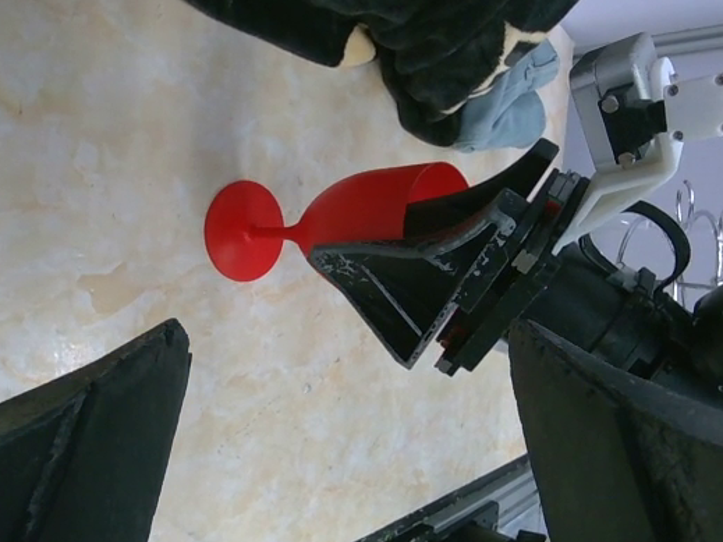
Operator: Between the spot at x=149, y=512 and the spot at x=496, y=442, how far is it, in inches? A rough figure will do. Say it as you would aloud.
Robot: Thirty inches
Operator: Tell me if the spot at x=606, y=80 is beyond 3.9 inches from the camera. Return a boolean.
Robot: True
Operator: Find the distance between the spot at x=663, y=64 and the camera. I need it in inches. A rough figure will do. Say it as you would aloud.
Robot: Eight inches
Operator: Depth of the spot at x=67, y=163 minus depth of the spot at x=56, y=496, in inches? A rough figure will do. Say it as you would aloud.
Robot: Eight inches
